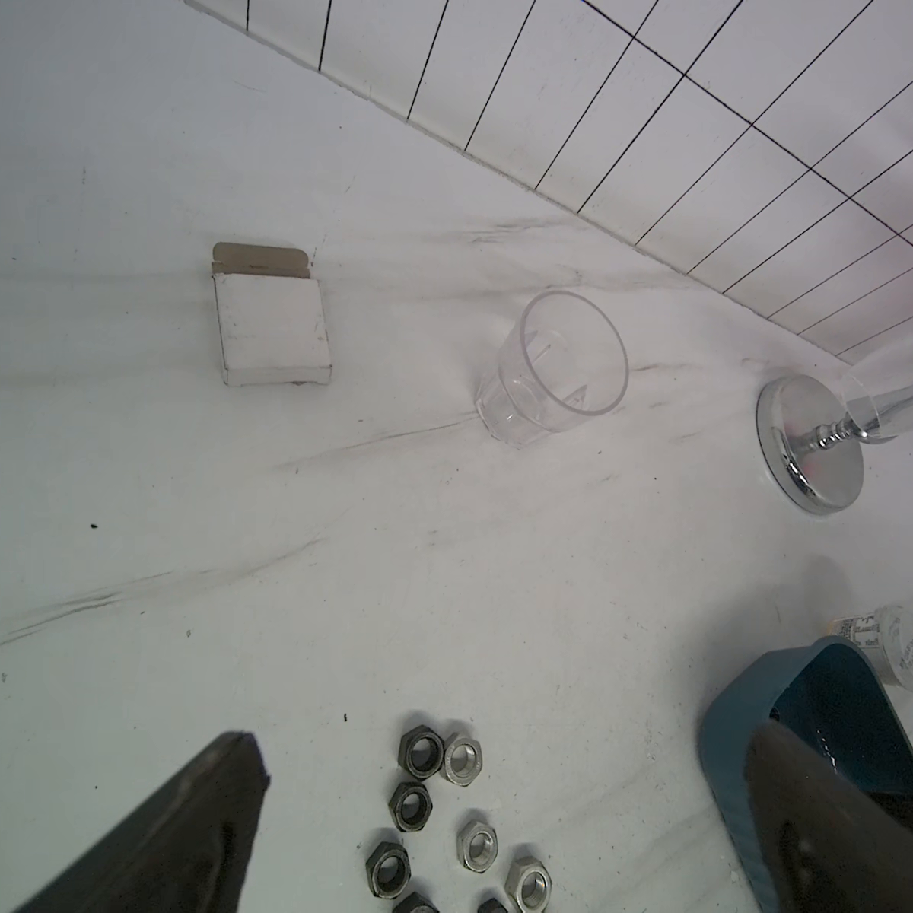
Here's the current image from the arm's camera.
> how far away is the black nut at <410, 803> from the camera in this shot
About 29.2cm.
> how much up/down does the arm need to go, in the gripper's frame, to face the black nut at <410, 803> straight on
You need 20.9cm down.
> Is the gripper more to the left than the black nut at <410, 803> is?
no
